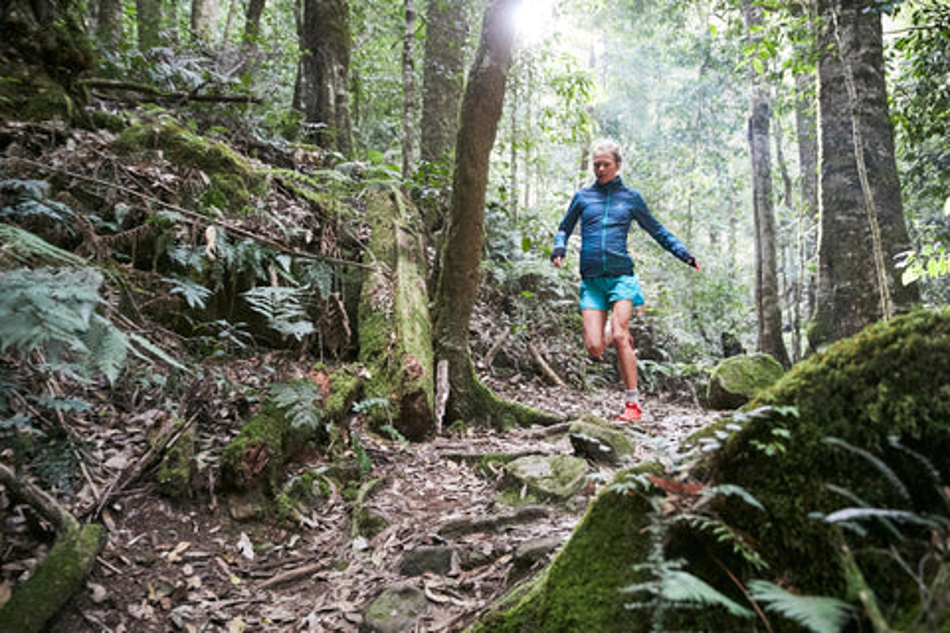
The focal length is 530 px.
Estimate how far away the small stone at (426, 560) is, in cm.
306.6
